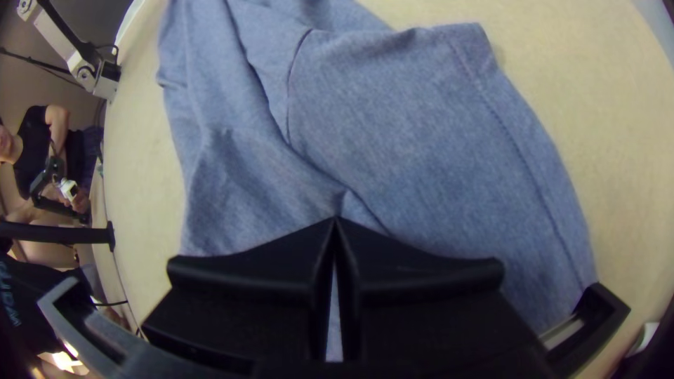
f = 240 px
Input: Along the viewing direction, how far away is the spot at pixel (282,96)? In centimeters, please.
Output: 11.6cm
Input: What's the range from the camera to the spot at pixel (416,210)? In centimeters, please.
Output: 8.9cm
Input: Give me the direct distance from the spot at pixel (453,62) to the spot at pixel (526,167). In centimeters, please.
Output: 5.5cm
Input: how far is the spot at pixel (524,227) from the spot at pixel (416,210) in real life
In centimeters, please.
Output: 4.8cm
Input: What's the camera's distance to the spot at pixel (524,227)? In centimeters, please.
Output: 7.3cm
